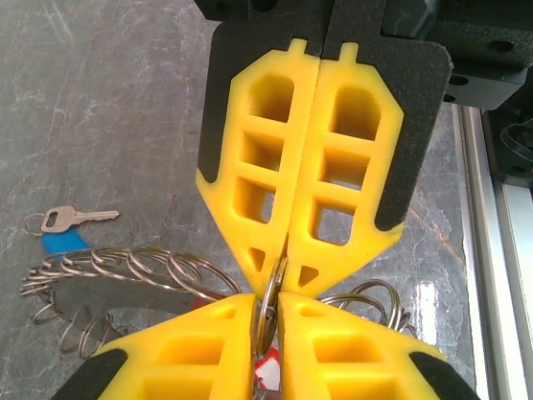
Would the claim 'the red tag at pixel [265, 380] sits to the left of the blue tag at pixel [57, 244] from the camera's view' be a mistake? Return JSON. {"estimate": "yes"}
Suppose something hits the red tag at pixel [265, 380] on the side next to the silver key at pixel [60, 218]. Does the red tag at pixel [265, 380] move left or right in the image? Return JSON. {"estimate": "right"}
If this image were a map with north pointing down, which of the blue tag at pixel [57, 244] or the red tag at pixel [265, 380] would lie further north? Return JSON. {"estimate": "the red tag"}
